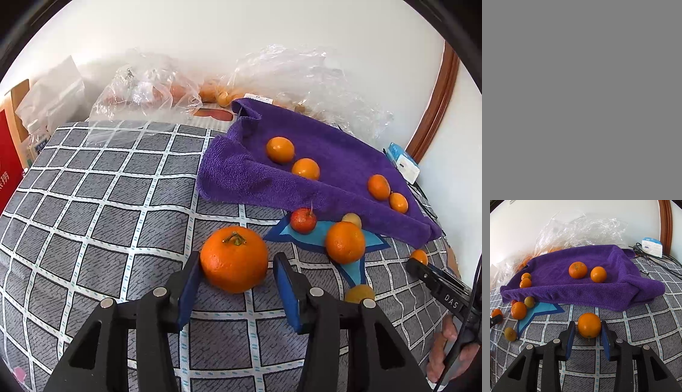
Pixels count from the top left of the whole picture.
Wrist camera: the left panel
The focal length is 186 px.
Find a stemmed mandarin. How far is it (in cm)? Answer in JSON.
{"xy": [234, 259], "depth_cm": 9.7}
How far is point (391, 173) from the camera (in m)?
0.273
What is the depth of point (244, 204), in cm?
16.6
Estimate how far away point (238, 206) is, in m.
0.163
